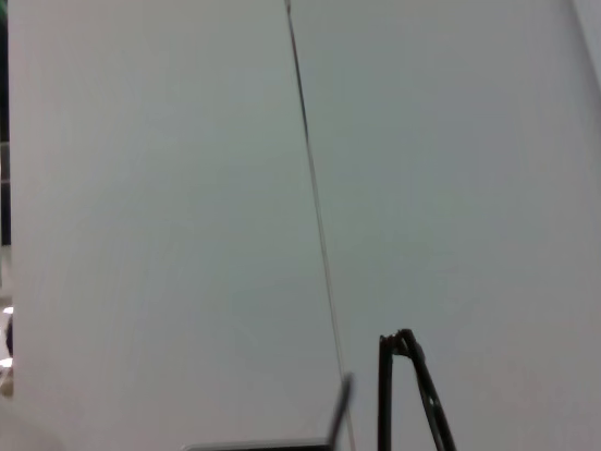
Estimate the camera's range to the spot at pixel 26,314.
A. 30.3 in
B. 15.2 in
A.
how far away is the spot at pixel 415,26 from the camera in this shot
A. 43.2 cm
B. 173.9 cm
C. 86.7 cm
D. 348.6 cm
C.
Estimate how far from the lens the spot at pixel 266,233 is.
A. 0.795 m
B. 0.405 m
A.
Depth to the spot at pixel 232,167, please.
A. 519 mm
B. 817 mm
B.
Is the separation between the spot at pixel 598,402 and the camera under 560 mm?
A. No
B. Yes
A.
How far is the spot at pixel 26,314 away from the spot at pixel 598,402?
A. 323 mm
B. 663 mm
B.
